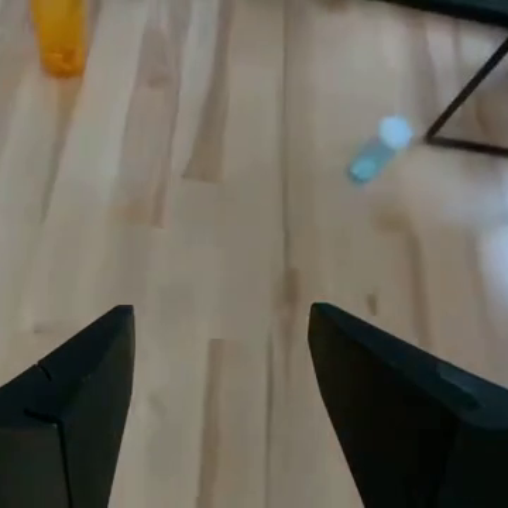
Which of the yellowish bottle seen at 71,55 or the white cap seen at 394,131 does not have the other one to its left, from the camera's view?

The yellowish bottle

When swapping the white cap seen at 394,131 and the yellowish bottle seen at 71,55, which object travels toward the right of the frame: the yellowish bottle seen at 71,55 or the white cap seen at 394,131?

The yellowish bottle

